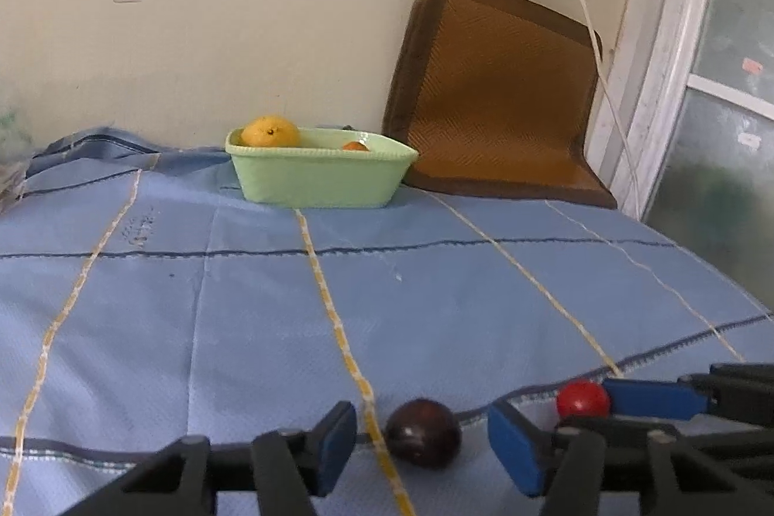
<question>If the rule is 'grab the dark purple plum unless it is farther from the camera than the yellow-orange fruit @ (270, 131)', should the dark purple plum be grabbed?</question>
<answer>yes</answer>
<question>Viewing this image upside down (turned, not mirrored), which side of the dark purple plum is the yellow-orange fruit @ (270, 131) on, left or right?</question>
<answer>right</answer>
<question>If someone behind the camera can't find the dark purple plum, should I say check to the left or right of the yellow-orange fruit @ (270, 131)?</question>
<answer>right</answer>
